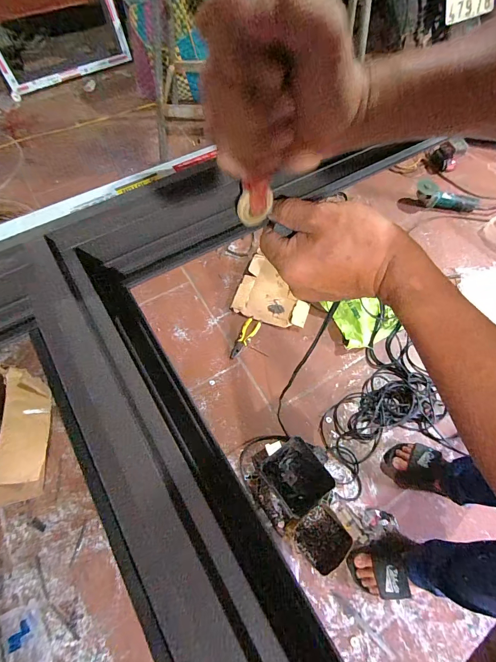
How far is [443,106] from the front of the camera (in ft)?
0.774

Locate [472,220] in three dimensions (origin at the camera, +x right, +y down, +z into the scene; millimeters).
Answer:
(1007, -493, 1451)

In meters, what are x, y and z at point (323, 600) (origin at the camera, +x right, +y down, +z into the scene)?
(0.196, 0.690, 0.838)

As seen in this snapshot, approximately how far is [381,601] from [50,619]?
2.754ft

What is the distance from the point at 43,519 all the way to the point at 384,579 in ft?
3.060

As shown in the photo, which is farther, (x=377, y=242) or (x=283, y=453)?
(x=283, y=453)

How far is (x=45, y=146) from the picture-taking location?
1709 mm

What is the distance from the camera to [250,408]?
1.084m

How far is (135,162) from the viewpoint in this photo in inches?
66.39

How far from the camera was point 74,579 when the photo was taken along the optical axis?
0.883 meters

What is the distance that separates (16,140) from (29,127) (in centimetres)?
12.7

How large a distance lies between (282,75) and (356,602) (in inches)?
43.05

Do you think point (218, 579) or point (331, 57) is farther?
point (331, 57)

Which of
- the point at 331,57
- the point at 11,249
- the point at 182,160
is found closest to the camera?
the point at 331,57

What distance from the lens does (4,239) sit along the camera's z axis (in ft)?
0.734

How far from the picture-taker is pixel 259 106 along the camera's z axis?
0.189 metres

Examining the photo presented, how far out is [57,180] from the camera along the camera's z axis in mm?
1613

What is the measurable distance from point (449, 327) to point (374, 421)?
91.9 centimetres

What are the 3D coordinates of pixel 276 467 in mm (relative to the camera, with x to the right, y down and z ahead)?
(86, 403, 975)

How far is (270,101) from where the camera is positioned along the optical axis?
0.188m

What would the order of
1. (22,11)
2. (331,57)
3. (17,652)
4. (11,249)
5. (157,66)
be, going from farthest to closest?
1. (22,11)
2. (157,66)
3. (17,652)
4. (11,249)
5. (331,57)

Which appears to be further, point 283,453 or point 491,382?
point 283,453

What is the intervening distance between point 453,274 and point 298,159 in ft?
4.391
